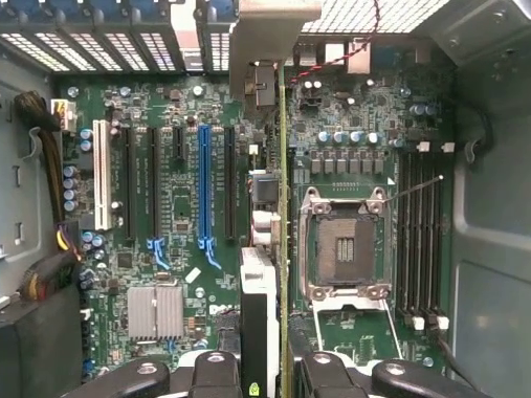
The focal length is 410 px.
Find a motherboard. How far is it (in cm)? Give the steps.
Position in the image: (171, 173)
Edges: (71, 219), (449, 208)
Span in the image = √((449 - 71)² + (219 - 208)²) = 378 px
Real span ≈ 31.1 cm
Depth = focal length · real span / span in the image = 410 · 31.1 / 378 = 33.7 cm
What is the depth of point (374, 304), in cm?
33.3
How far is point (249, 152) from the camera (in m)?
0.317
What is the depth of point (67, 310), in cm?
29.2
